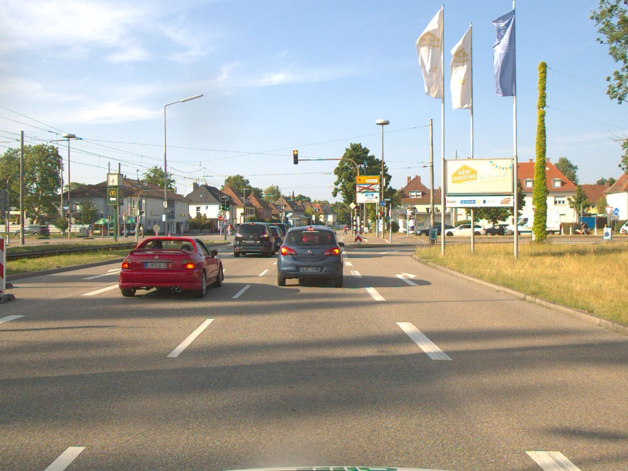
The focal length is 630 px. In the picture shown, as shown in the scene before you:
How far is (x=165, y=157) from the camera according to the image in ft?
126

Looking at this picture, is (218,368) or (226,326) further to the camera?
(226,326)

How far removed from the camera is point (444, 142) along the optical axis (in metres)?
29.3

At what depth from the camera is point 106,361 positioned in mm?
7072

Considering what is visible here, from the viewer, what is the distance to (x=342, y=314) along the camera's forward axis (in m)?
11.2

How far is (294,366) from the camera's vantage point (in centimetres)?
695

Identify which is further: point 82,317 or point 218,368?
point 82,317

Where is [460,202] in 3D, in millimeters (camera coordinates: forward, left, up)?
(29168, -6755, 1441)

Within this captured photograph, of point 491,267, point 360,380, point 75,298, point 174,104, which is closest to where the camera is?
point 360,380

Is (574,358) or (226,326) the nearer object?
(574,358)

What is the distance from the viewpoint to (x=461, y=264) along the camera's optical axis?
76.7 feet

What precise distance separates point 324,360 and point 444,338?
2.35 m

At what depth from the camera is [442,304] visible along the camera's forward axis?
504 inches

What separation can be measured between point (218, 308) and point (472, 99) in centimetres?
2363

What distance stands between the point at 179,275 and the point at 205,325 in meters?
2.71

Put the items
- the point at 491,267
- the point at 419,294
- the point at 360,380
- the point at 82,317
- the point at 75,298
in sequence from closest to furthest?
1. the point at 360,380
2. the point at 82,317
3. the point at 75,298
4. the point at 419,294
5. the point at 491,267

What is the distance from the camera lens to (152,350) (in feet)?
25.4

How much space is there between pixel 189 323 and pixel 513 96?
22.9 metres

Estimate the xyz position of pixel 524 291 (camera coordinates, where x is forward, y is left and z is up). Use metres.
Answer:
(14.89, -4.94, -1.24)

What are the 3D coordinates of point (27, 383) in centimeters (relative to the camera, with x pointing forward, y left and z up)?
(602, 272, -134)

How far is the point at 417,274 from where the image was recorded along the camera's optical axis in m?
20.9

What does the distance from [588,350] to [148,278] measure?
26.0 feet

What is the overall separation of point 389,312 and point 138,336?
15.7 feet
